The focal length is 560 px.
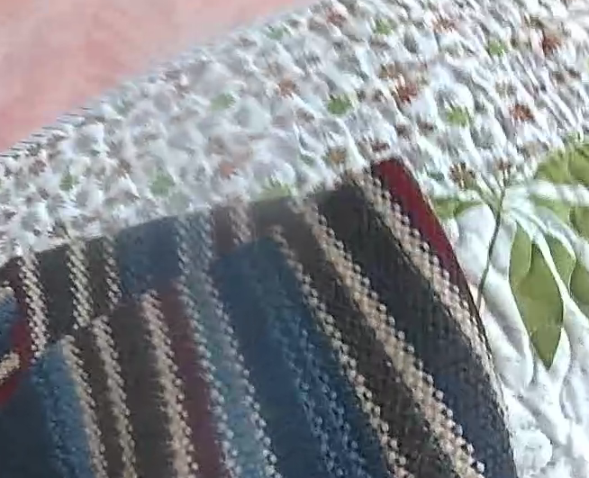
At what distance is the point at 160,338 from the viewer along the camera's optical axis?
22.6cm

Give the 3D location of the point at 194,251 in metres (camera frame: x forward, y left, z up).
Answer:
(0.248, 0.045, -0.006)

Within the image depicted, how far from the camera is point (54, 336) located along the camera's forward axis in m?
0.24

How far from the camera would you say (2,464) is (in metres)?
0.21

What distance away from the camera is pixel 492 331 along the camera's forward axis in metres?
0.22

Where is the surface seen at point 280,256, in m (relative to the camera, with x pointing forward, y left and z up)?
(0.235, 0.006, -0.007)

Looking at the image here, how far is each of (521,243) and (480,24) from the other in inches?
5.38

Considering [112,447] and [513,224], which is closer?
[112,447]

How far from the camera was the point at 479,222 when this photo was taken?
0.782ft

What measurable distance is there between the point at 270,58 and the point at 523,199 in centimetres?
15.5

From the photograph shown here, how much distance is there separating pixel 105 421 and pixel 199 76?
0.20 m

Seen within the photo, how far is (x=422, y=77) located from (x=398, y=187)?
0.08 metres

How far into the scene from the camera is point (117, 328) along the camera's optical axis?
234 mm

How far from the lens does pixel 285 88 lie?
0.965ft

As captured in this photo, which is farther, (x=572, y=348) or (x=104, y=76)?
(x=104, y=76)

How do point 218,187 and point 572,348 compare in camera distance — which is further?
point 218,187

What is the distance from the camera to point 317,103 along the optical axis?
28.5 cm

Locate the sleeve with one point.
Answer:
(280,403)
